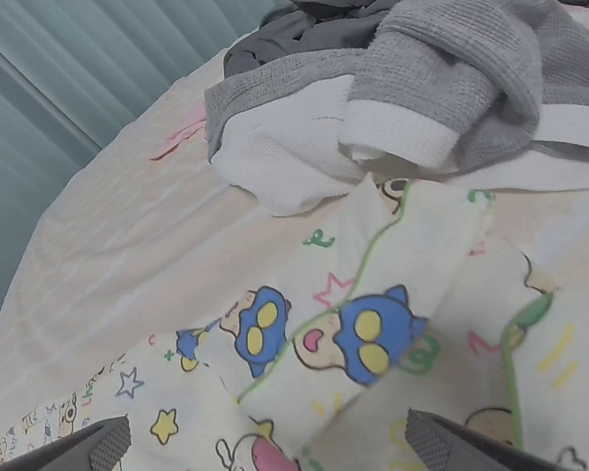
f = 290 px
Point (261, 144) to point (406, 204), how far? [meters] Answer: ~0.118 meters.
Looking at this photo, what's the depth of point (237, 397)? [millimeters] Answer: ~127 millimeters.
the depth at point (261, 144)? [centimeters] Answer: ~20.6 centimeters.
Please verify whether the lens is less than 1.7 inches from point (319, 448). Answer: No.
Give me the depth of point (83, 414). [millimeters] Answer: ~166 millimeters.
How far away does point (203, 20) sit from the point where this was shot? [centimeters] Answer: ~102.5 centimeters.
